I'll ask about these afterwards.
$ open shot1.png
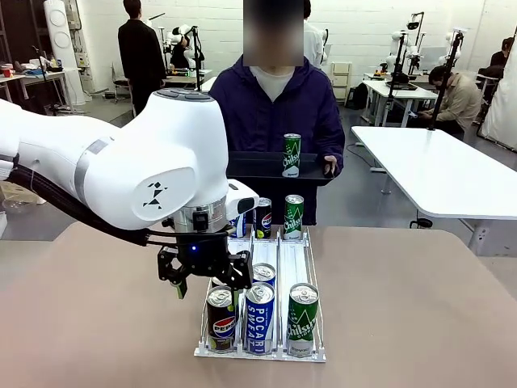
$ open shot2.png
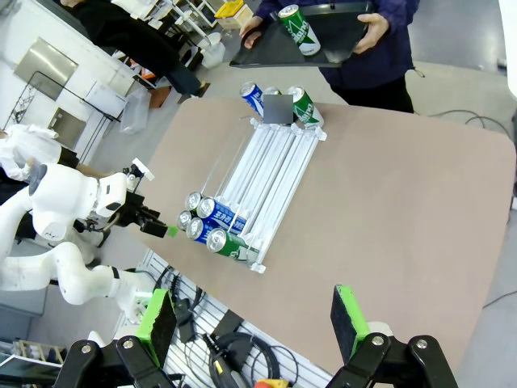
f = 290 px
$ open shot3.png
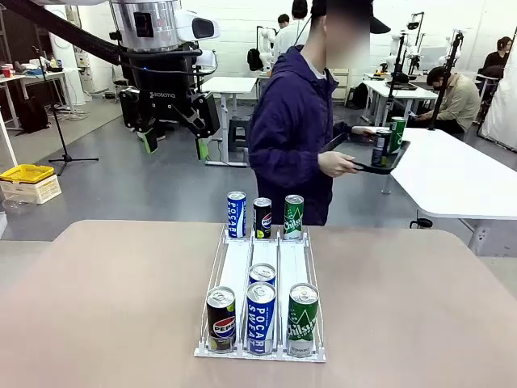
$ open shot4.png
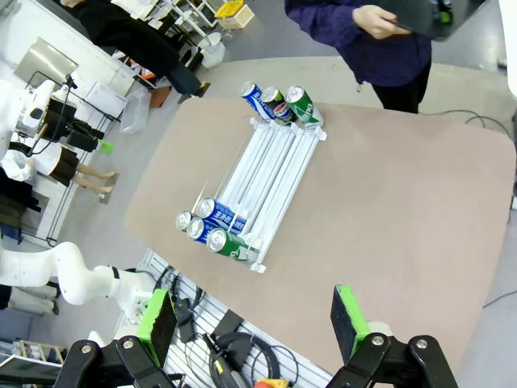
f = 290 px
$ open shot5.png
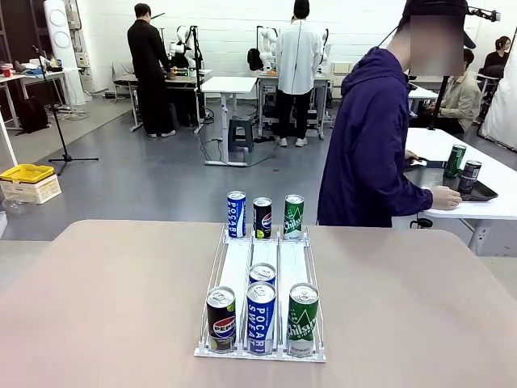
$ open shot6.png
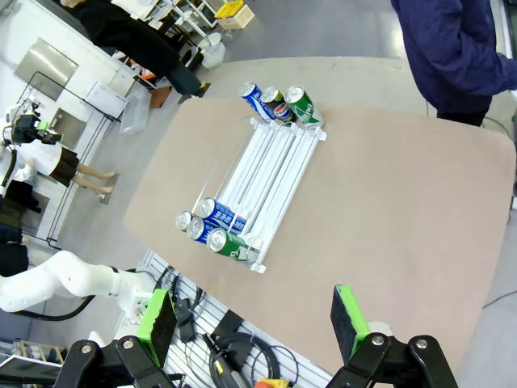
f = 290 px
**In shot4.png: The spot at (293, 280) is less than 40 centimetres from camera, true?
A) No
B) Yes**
A

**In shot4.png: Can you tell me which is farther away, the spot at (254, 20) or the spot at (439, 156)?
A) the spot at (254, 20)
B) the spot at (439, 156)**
A

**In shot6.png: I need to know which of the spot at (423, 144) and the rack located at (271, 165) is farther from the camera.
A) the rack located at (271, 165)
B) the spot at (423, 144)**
A

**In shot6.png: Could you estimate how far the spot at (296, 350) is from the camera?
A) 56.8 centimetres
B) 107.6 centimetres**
A

